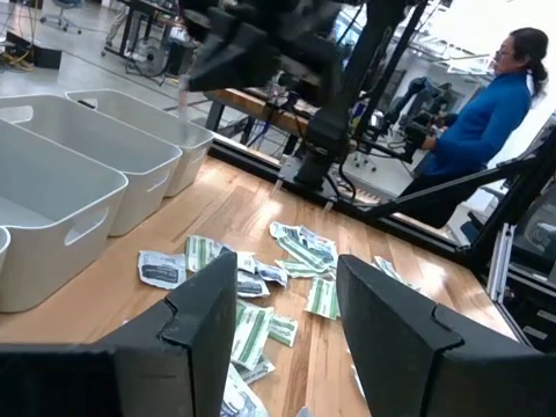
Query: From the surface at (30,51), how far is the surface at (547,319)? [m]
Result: Around 3.781 meters.
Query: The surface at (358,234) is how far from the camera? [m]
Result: Around 0.684 meters.
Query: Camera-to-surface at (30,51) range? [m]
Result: Around 3.025 meters.
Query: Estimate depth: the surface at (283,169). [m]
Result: Around 0.762 meters.
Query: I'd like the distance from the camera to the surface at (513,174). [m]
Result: Around 0.692 meters.
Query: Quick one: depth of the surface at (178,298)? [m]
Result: Around 0.075 meters.
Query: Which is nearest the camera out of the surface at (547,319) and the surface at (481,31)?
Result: The surface at (547,319).
